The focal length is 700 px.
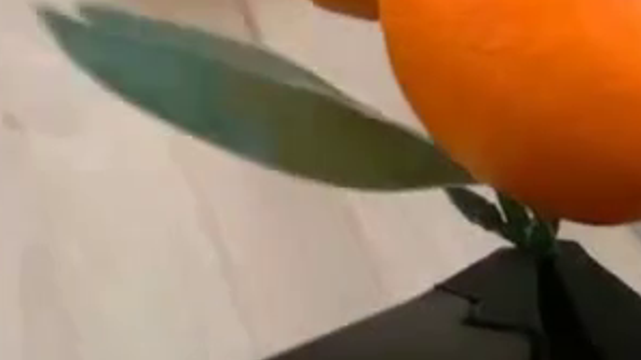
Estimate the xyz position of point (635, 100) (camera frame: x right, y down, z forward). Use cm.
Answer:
(3.1, -0.8, 6.5)

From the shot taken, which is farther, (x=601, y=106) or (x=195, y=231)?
(x=195, y=231)

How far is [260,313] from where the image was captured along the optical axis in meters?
0.219

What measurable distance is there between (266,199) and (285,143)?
0.376 feet

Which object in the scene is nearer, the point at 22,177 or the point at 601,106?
the point at 601,106

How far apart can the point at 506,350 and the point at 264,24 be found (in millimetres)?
226

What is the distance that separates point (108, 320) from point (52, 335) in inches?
0.64

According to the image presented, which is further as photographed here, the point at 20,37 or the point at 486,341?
the point at 20,37

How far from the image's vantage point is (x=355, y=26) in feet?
0.880

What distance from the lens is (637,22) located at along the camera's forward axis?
6.5 cm

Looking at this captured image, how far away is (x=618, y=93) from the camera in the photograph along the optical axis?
0.065 m

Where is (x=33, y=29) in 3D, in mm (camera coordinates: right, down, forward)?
(-103, -55, 275)

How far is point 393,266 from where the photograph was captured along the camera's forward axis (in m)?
0.223

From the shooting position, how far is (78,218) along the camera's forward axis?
9.36 inches

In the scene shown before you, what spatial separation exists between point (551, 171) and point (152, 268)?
0.176 metres

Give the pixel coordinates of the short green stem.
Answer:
(521,229)

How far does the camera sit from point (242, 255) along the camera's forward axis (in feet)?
0.748

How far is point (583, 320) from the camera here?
7.3cm
